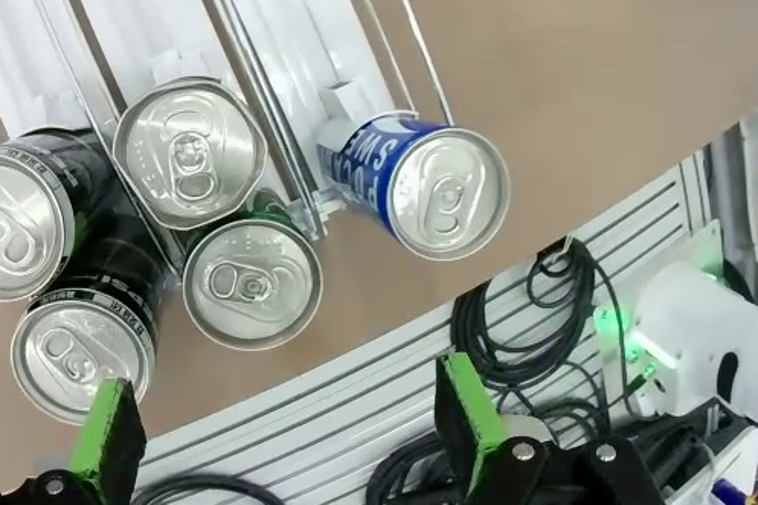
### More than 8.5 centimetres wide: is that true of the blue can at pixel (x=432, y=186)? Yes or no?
No

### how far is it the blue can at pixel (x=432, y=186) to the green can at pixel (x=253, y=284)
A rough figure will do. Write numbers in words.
Seven centimetres

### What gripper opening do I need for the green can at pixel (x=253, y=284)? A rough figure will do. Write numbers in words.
Five centimetres

